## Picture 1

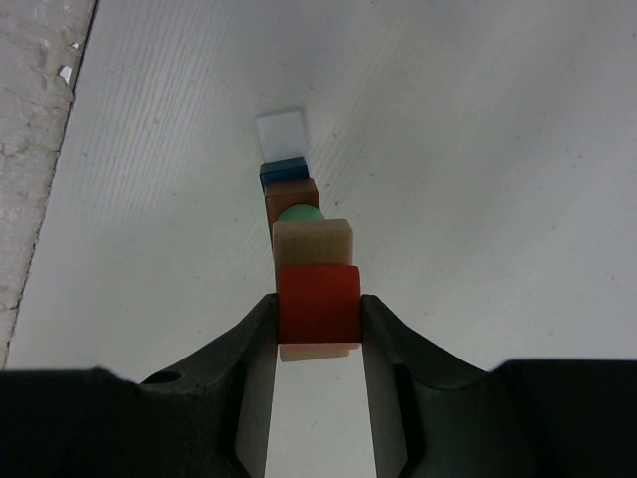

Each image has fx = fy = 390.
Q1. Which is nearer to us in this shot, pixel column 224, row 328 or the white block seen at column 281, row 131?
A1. Of pixel column 224, row 328 and the white block seen at column 281, row 131, the one in front from the camera's view is the white block seen at column 281, row 131.

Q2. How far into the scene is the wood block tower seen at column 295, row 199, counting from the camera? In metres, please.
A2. From where the picture was taken, the wood block tower seen at column 295, row 199 is about 0.218 m away.

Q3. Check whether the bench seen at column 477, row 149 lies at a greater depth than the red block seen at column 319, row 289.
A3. Yes.

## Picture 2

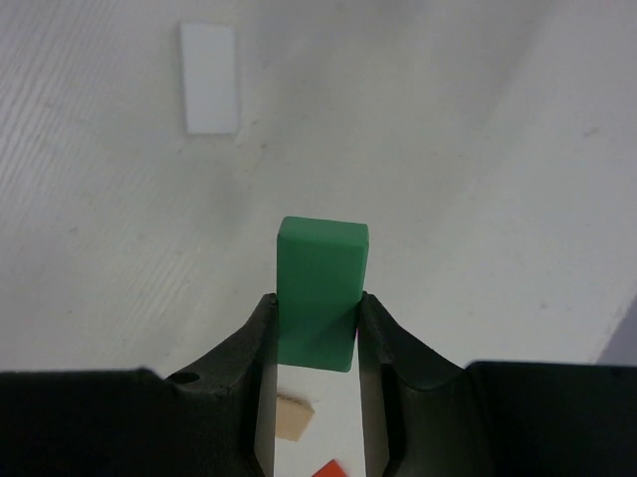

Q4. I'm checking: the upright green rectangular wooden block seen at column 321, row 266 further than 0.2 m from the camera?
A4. No.

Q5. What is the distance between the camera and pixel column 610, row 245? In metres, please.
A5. By my estimate, pixel column 610, row 245 is 0.402 m from the camera.

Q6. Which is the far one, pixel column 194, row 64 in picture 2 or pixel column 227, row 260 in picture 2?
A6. Depth comparison of pixel column 194, row 64 in picture 2 and pixel column 227, row 260 in picture 2: the farther is pixel column 227, row 260 in picture 2.

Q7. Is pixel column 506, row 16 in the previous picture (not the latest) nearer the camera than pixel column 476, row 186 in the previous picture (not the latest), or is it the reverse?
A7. Checking pixel column 506, row 16 in the previous picture (not the latest) against pixel column 476, row 186 in the previous picture (not the latest), the one with less depth is pixel column 506, row 16 in the previous picture (not the latest).

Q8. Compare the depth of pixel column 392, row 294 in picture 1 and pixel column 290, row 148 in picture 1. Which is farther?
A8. Of pixel column 392, row 294 in picture 1 and pixel column 290, row 148 in picture 1, the one farther from the camera is pixel column 392, row 294 in picture 1.

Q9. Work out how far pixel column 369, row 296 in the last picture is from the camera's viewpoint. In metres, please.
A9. From where the picture was taken, pixel column 369, row 296 in the last picture is about 0.134 m away.

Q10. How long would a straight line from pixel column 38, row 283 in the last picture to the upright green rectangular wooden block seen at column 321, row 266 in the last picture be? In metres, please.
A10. Between pixel column 38, row 283 in the last picture and the upright green rectangular wooden block seen at column 321, row 266 in the last picture, the distance is 0.183 m.

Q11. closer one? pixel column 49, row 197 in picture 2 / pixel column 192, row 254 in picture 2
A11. The nearer to the camera, of pixel column 49, row 197 in picture 2 and pixel column 192, row 254 in picture 2, is pixel column 49, row 197 in picture 2.

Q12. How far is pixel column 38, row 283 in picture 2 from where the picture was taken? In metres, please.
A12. Looking through the camera, pixel column 38, row 283 in picture 2 is about 0.214 m away.

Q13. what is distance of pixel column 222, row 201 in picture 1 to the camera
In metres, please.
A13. Pixel column 222, row 201 in picture 1 lies at roughly 0.285 m from the camera.

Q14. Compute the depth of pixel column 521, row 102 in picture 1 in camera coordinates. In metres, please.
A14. Seen from the camera, pixel column 521, row 102 in picture 1 lies at a depth of 0.284 m.

